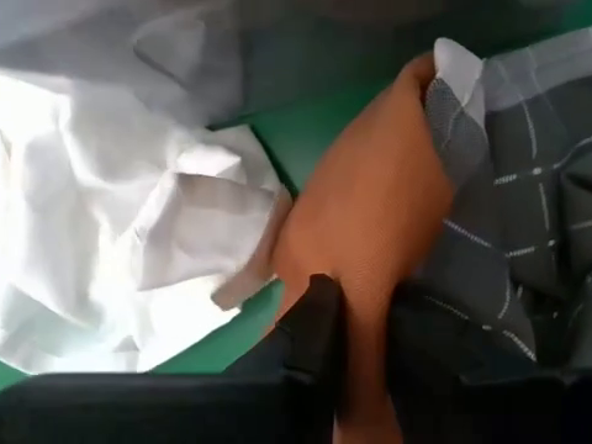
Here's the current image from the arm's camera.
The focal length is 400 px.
Along the camera's viewing axis, the grey checked cloth @ x=561, y=185 is 173 mm out.
Comparing the spot at x=248, y=320 and the spot at x=68, y=390, the more distant object is the spot at x=248, y=320.
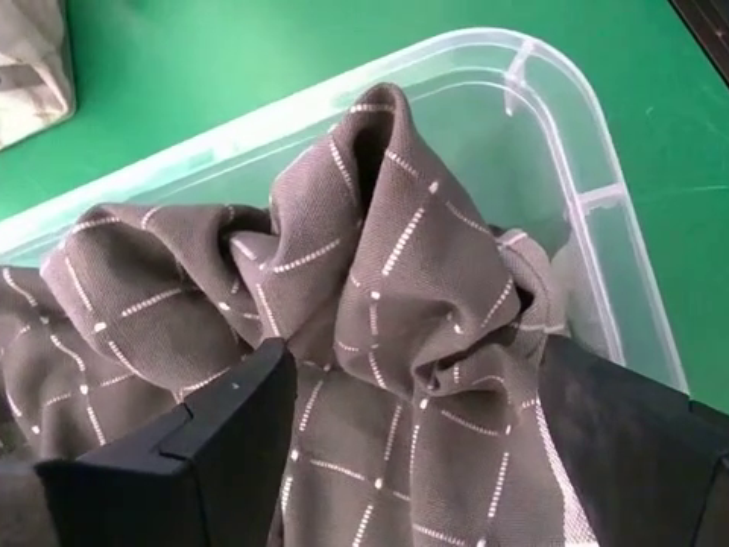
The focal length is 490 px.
Along the camera's viewing axis, the spot at x=233, y=211 is 162 mm out.
Comparing the spot at x=331, y=60 and the dark checked towel @ x=381, y=289, the more distant object is the spot at x=331, y=60.
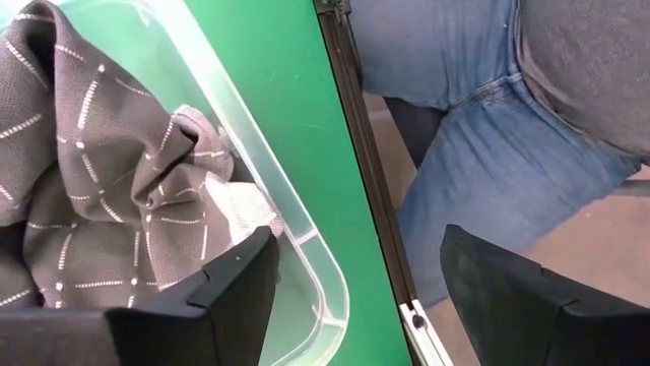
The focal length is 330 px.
Along the camera's viewing axis, the spot at x=528, y=133 is 520 mm out.
Comparing the dark grey towel @ x=91, y=174 and the spot at x=9, y=143, the more distant object is the dark grey towel @ x=91, y=174.
